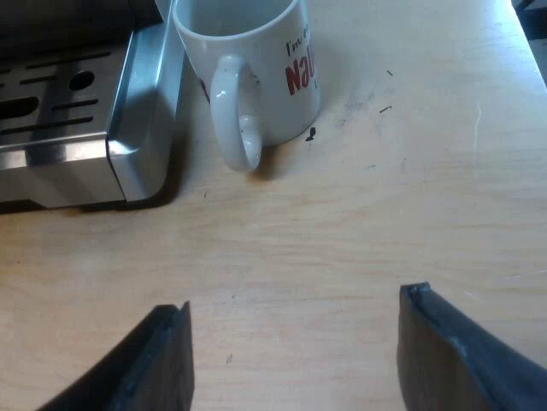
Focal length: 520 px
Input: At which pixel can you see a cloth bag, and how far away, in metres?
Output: No cloth bag visible
Input: If I'm looking through this camera, how far away is point 332,155? Roughly is fine.
Output: About 0.36 meters
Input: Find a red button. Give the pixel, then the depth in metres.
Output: Not in the image
Input: Point 283,137 is how far from the white mug at 248,60? Roughly is fine.
Output: About 0.07 meters
